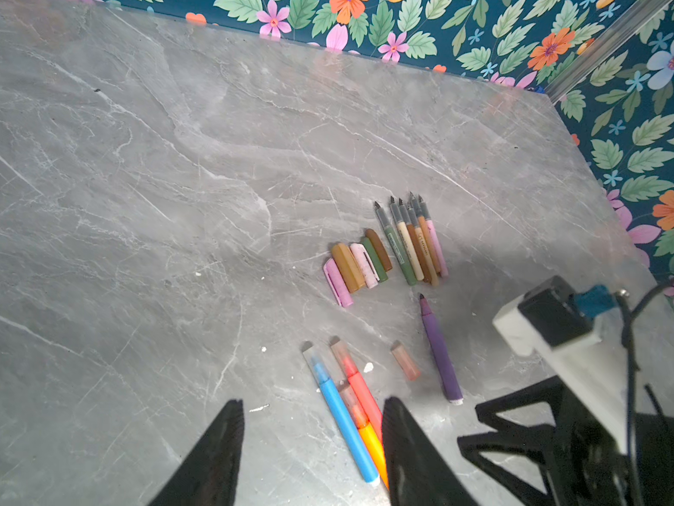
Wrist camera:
Laterally, the single translucent reddish cap at pixel [405, 360] lies away from the gripper tips by 0.11 meters right.
Horizontally, the uncapped purple marker at pixel [438, 346] is offset from the gripper to the right.
For the fingertips to be even with the uncapped purple marker at pixel [438, 346], the arm must advance 0.20 meters.
